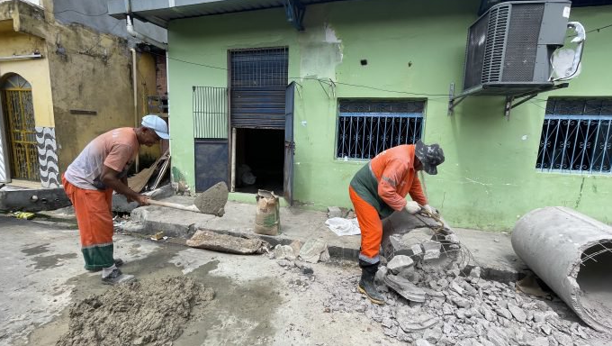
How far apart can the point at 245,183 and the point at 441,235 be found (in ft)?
17.8

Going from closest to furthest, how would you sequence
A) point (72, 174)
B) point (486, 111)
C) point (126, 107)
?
point (72, 174) → point (486, 111) → point (126, 107)

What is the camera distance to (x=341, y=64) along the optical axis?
17.1 feet

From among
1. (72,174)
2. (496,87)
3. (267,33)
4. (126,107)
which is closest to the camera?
(72,174)

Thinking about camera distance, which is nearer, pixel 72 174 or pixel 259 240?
pixel 72 174

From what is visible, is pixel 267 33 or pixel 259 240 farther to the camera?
pixel 267 33

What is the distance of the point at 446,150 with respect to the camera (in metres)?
4.88

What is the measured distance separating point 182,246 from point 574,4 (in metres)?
6.85

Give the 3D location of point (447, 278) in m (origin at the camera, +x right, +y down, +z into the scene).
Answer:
(1.65, 1.23, 3.28)

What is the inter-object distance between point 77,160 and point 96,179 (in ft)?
0.98

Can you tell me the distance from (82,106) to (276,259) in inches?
259

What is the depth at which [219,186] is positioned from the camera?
375cm

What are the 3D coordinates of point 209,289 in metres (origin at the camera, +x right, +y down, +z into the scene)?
(-1.04, 1.26, 3.04)

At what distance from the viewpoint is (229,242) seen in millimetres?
4229

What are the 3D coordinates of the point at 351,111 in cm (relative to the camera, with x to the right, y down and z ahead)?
(86, -117, 534)

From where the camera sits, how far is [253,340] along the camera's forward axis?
2.40 meters

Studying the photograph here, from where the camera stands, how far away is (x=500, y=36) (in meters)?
3.53

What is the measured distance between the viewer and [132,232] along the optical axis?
500 centimetres

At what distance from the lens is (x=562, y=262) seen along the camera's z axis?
8.93 ft

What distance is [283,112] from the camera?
5824 mm

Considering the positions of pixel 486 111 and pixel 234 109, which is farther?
pixel 234 109

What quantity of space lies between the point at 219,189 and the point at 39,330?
6.75 feet

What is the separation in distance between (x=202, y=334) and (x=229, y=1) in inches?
206
